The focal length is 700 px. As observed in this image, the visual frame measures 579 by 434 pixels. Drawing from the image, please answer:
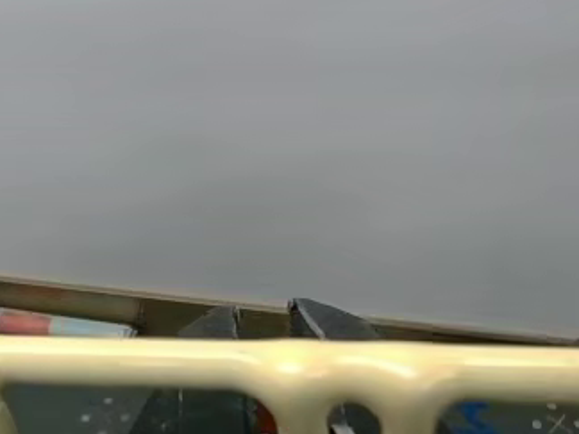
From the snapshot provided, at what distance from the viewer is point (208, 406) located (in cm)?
7.2

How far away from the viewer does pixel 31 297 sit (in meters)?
1.00

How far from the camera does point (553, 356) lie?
2.64 inches

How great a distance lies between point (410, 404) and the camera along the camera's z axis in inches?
2.52

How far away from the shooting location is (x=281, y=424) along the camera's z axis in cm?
6.5

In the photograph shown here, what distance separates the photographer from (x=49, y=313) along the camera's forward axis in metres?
1.00

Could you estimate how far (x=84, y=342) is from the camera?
0.07m
